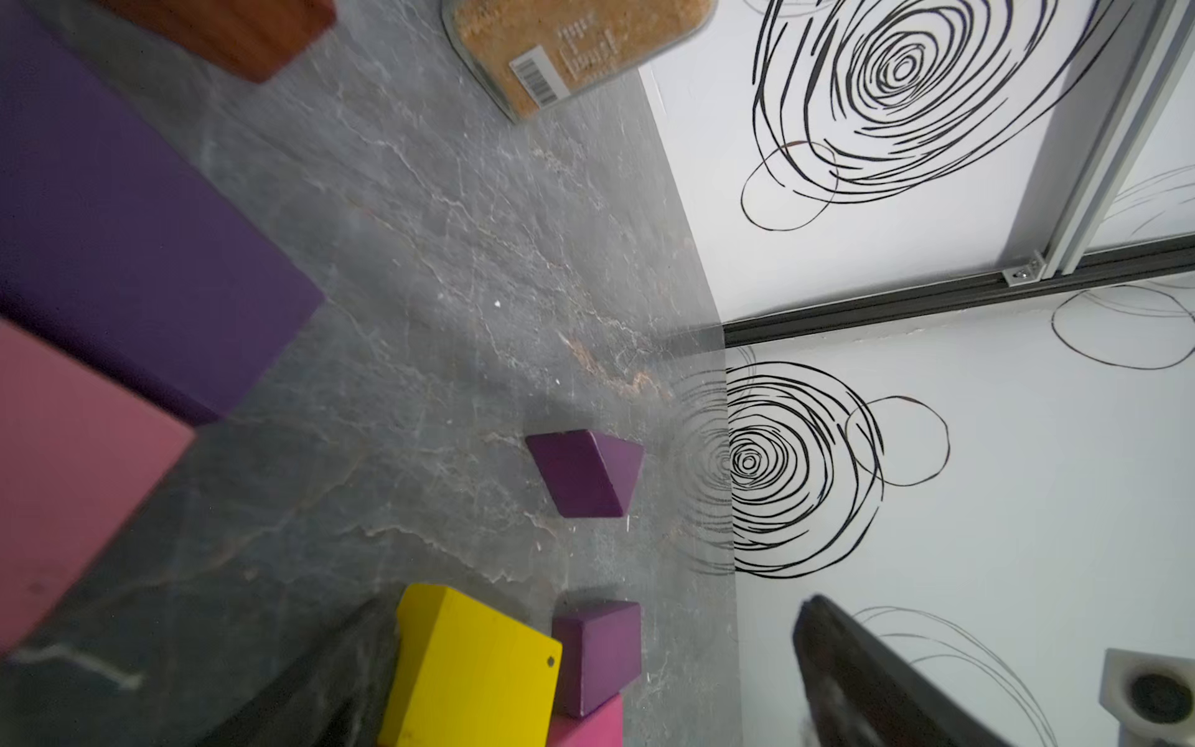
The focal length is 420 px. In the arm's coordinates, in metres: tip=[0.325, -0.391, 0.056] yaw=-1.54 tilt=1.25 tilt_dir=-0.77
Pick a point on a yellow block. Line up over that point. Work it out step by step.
Yellow block: at (475, 678)
Spot straight below the gripper: (476, 599)
Error right in the picture: about 0.000 m
Error up in the picture: about -0.017 m
Picture right, in the arm's axes = (cos(yaw), sin(yaw)) = (cos(-1.54), sin(-1.54)) = (0.031, -1.000)
Picture up, in the arm's axes = (-sin(yaw), cos(yaw)) = (1.000, 0.031)
Move = error right * picture right + error up * picture up = 0.000 * (0.031, -1.000) + (-0.017) * (1.000, 0.031) = (-0.017, -0.001) m
New position = tip + move = (0.325, -0.391) + (-0.017, -0.001) = (0.308, -0.392) m
Distance to move = sqrt((-0.017)^2 + (-0.001)^2) = 0.017 m
Lined up to begin with (within 0.02 m)? 0.017 < 0.02, so yes
